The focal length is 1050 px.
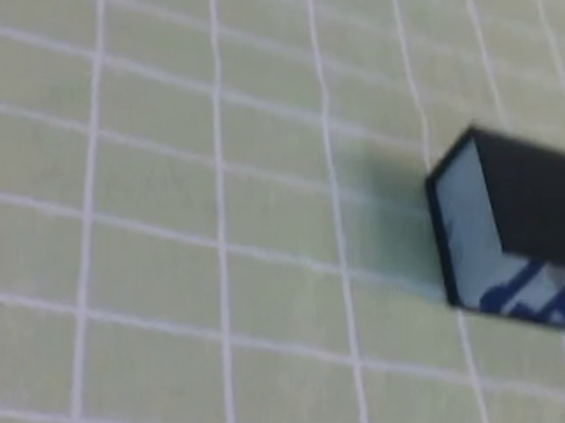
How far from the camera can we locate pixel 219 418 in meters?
0.335

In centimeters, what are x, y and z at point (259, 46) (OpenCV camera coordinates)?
(-1.0, -7.3, 47.6)

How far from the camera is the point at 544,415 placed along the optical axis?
39.5 centimetres

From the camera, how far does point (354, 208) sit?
0.429 m

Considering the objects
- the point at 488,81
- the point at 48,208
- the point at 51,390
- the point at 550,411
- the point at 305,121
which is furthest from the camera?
the point at 488,81

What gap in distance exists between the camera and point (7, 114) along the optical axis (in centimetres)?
38.5

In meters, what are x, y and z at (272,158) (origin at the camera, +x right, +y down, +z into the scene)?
(-0.004, -0.022, 0.429)

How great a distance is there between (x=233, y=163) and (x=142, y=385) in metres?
0.116

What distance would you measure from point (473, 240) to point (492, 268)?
0.017 metres

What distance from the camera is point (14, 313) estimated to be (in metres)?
0.330

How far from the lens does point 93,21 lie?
1.443ft

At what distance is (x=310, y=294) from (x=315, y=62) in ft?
0.456

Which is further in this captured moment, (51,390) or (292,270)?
(292,270)

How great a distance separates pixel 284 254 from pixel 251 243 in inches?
0.53

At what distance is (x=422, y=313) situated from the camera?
0.405m

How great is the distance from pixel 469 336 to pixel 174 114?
0.477 feet

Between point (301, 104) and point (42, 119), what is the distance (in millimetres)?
119

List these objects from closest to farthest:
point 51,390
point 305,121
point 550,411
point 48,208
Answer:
point 51,390 → point 48,208 → point 550,411 → point 305,121

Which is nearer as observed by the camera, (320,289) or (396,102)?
(320,289)

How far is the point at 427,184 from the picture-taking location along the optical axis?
451 mm

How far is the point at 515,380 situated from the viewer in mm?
401

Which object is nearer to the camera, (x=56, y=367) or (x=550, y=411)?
(x=56, y=367)

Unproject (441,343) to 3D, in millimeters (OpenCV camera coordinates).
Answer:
(60, 50, 398)
